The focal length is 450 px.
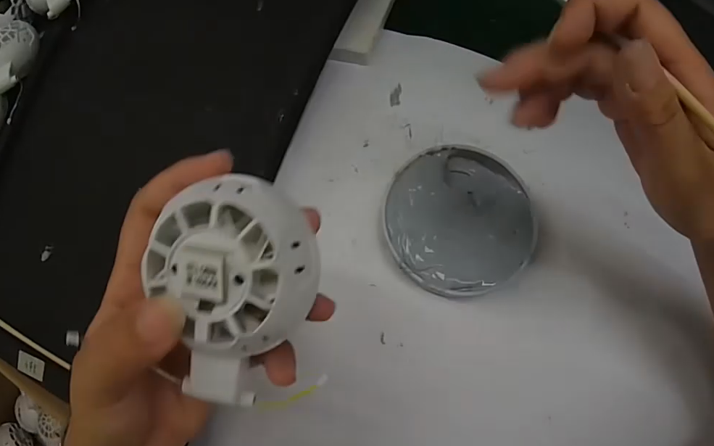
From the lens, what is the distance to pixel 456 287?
0.267 metres

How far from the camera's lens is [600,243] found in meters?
0.281

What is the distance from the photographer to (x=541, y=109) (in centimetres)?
16.2

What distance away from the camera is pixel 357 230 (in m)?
0.297

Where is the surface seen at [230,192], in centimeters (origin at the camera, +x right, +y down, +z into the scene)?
(-4.0, -1.0, 13.9)

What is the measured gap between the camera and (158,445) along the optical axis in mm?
164

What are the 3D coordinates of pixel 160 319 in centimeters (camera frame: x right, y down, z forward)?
(-6.0, 2.7, 12.3)

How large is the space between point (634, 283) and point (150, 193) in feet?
0.981

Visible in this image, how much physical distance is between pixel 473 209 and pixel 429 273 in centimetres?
5.3

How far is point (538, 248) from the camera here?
11.04 inches

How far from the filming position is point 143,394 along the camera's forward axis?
0.483 feet

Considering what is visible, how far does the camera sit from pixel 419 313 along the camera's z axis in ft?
0.909

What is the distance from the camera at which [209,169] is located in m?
0.152

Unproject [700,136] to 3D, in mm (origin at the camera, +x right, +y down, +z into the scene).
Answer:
(117, -36, 120)
